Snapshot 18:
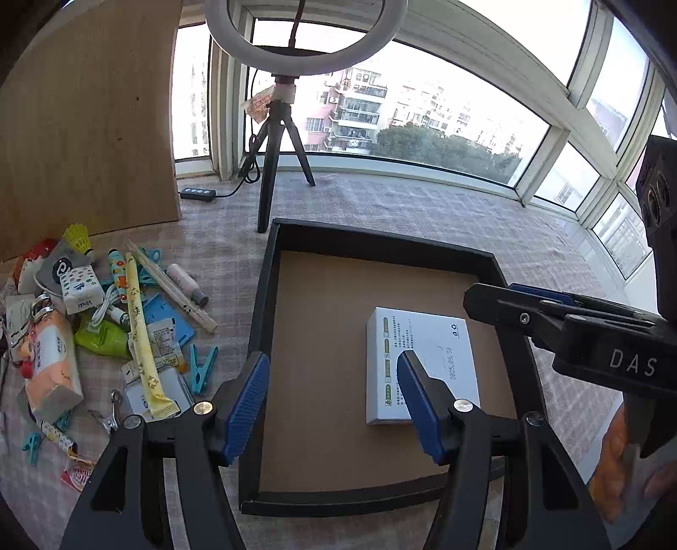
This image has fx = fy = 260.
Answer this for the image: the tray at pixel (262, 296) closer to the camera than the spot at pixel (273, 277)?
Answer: Yes
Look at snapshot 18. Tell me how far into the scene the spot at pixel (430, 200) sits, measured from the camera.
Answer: 51.8 centimeters.
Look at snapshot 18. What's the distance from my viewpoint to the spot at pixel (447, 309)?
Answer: I'd estimate 34.1 centimeters.
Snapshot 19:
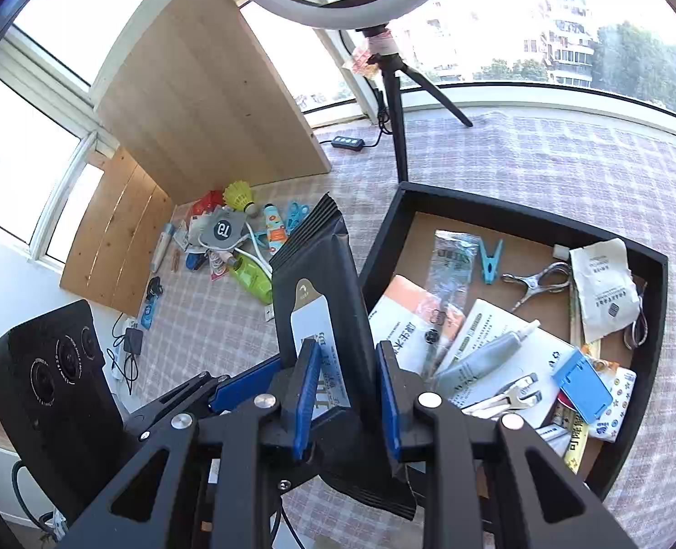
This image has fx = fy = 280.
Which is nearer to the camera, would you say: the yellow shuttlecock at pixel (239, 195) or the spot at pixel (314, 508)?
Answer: It's the spot at pixel (314, 508).
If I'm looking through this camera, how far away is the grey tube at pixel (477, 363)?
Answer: It's about 21.6 centimeters away.
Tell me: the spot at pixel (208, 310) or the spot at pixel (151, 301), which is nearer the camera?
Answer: That's the spot at pixel (208, 310).
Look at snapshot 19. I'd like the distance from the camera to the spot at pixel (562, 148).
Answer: I'd say 27.3 centimeters.
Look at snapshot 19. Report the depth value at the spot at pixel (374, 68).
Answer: 27.9 centimeters.
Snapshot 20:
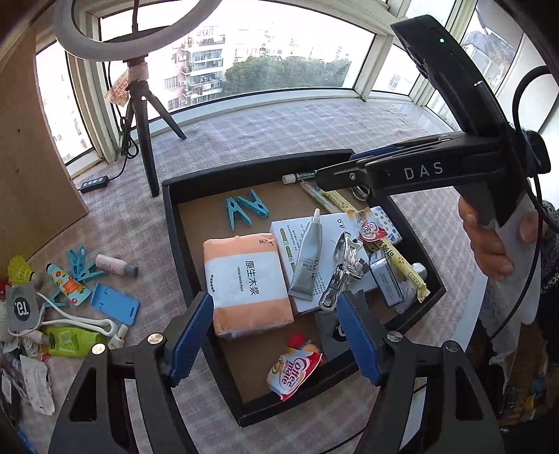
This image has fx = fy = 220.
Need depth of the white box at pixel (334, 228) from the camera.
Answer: Looks like 28.7 centimeters.
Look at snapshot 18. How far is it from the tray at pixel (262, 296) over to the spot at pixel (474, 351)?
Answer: About 27.8 centimeters apart.
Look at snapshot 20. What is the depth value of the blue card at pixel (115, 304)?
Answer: Its depth is about 21.3 centimeters.
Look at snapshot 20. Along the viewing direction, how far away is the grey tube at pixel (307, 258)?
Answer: 24.6 centimeters, roughly.
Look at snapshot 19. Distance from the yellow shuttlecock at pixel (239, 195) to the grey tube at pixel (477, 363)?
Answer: Straight line: 47.8 centimeters.
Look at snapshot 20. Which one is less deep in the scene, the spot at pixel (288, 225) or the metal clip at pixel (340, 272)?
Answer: It's the metal clip at pixel (340, 272).
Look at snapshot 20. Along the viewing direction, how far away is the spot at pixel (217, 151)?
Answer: Close to 38.0 centimeters.
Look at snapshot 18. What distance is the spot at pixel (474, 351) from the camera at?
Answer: The spot at pixel (474, 351) sits about 30.9 centimeters away.
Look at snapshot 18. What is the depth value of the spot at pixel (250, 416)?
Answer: The depth is 8.1 centimeters.
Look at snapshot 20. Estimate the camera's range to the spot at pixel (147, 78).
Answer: The spot at pixel (147, 78) sits about 20.2 centimeters away.
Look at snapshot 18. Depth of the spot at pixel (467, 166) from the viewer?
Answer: The camera is 59.4 centimeters from the spot at pixel (467, 166).
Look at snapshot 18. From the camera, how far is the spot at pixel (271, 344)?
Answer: About 26.7 centimeters.
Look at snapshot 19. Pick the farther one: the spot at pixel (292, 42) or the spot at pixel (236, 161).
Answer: That would be the spot at pixel (236, 161).
